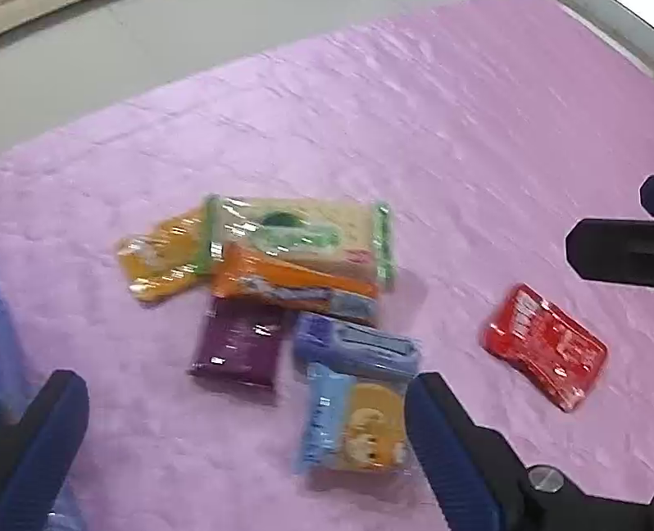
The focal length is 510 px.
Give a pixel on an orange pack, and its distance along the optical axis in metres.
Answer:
[283,284], 0.302 metres

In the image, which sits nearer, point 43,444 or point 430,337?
point 43,444

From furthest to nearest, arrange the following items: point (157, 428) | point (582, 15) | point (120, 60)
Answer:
point (582, 15) > point (120, 60) > point (157, 428)

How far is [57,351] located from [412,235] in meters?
0.254

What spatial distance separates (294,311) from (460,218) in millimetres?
149

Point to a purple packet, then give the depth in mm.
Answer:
(239, 342), 294 mm

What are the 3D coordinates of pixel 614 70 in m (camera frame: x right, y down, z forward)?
(0.366, -0.228, 0.521)

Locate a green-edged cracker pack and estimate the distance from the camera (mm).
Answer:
(302, 235), 327 mm

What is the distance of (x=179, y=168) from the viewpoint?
374 mm

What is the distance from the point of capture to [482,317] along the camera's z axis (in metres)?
0.329

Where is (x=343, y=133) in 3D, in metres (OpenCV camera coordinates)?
(0.015, -0.108, 0.408)

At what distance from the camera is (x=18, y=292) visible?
30.4cm

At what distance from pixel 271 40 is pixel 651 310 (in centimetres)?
106.9

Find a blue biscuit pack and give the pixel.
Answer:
[350, 419]

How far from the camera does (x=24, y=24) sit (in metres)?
1.167

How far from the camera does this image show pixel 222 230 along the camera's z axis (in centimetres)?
32.7

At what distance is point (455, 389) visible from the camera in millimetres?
301

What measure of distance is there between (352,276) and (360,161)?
115 mm

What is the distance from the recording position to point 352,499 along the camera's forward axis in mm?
261

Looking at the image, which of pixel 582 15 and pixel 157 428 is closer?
pixel 157 428

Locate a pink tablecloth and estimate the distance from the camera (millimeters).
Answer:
[399, 100], 437 millimeters

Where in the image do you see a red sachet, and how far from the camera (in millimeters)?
[546,347], 314 millimeters

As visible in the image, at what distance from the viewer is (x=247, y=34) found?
1.165 m
